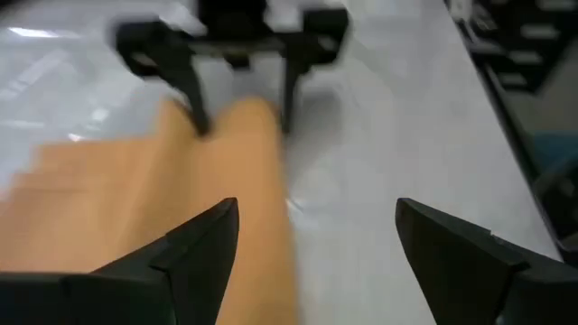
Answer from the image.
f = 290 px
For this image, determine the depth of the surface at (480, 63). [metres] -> About 0.306 m.
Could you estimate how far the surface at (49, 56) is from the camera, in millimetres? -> Approximately 388 mm.
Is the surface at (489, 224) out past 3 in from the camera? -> yes
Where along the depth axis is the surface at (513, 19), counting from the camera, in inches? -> Roughly 19.8 in from the viewpoint.
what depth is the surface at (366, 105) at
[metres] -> The depth is 0.270 m.
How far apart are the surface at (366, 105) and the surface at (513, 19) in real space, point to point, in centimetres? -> approx 44.1 cm
